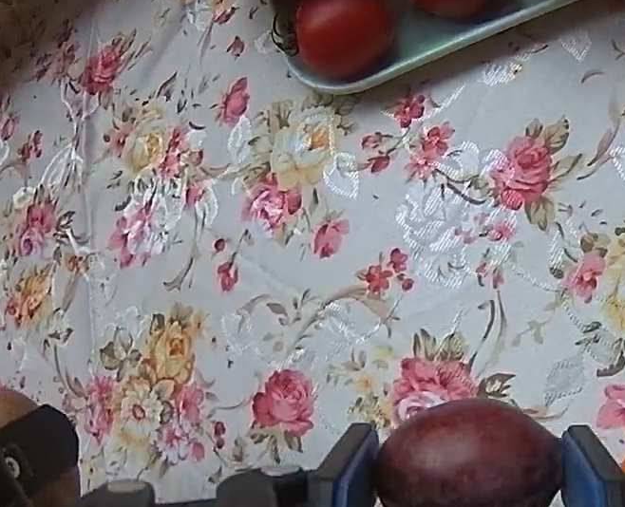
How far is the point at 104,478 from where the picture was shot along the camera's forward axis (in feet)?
0.916

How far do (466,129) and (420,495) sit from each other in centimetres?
14.9

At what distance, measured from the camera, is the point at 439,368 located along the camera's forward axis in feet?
0.735

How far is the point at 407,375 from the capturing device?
0.749 feet

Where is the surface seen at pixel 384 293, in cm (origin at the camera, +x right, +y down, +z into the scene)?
(2.4, 1.3, 23.7)

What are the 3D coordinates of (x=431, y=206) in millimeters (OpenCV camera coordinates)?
(40, -16, 234)

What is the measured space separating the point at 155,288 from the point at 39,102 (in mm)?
128

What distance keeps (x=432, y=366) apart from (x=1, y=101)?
0.271 meters

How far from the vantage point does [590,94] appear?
21.6cm

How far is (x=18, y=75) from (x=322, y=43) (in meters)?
0.199

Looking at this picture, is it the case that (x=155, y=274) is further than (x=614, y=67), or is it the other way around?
(x=155, y=274)

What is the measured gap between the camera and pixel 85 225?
30.3cm

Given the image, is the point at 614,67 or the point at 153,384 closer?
the point at 614,67

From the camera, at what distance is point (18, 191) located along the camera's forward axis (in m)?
0.330

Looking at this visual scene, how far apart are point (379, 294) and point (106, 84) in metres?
0.168

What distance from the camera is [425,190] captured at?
9.29 inches

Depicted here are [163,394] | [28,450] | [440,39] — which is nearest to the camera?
[28,450]

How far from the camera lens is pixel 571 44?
0.223m

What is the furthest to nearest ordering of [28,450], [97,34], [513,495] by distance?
[97,34] → [28,450] → [513,495]

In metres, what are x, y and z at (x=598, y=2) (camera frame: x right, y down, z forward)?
(0.096, -0.089, 0.221)

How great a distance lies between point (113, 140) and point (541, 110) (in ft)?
0.604

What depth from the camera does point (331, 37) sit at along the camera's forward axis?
0.234 m

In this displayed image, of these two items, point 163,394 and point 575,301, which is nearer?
point 575,301
